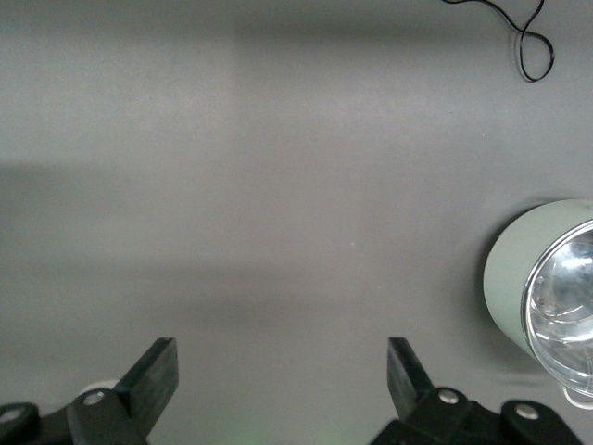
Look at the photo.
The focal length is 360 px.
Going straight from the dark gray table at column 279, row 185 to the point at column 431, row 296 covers 313 mm.
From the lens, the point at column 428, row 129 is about 556 mm away.
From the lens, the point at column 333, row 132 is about 564 mm away.
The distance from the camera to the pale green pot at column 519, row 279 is 479 mm.
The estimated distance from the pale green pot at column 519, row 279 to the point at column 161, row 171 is 558 mm.
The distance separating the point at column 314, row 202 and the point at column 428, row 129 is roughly 211 mm.
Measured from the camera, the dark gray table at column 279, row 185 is 582 mm away.
